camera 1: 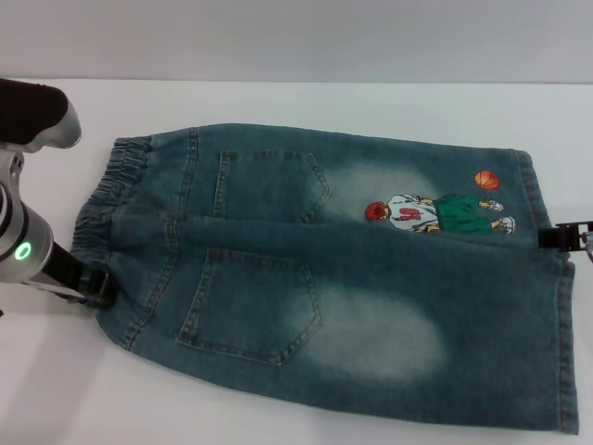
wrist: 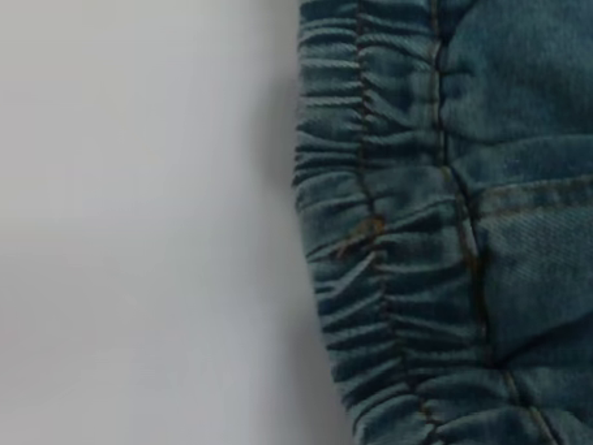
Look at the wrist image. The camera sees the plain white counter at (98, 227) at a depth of 24.7 centimetres.
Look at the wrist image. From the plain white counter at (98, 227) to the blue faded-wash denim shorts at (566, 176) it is 13.9 centimetres.
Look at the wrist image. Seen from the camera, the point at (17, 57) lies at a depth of 26.6 centimetres.
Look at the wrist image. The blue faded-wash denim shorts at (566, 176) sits 21.9 centimetres from the camera.
